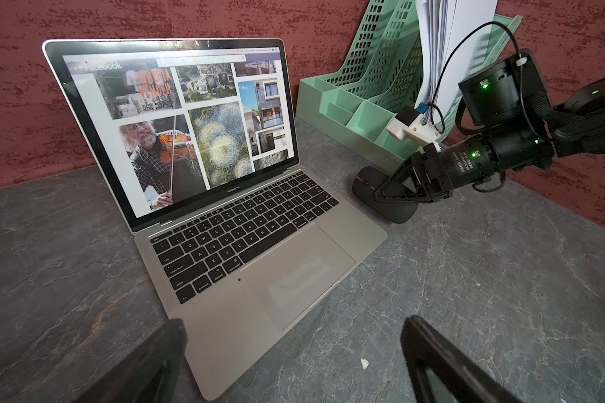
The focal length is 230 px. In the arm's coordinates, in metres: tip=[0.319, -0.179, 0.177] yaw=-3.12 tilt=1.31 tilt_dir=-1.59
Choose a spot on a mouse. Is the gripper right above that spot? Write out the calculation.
Mouse: at (364, 183)
Spot straight below the gripper: below the picture
Error right in the picture ≈ 0.144 m
Error up in the picture ≈ 0.280 m
Picture right, in the arm's axes = (cos(yaw), sin(yaw)) = (cos(-3.12), sin(-3.12)) = (-1.000, -0.022)
Picture up, in the arm's axes = (-sin(yaw), cos(yaw)) = (0.022, -1.000)
Move = error right × picture right + error up × picture up = 0.144 × (-1.000, -0.022) + 0.280 × (0.022, -1.000) = (-0.138, -0.283) m
Goal = tip + move = (0.319, -0.179) + (-0.138, -0.283) = (0.181, -0.462) m
Distance to move = √((-0.138)² + (-0.283)²) = 0.315 m
Lined up (within 0.02 m)? 0.315 ≥ 0.02, so no
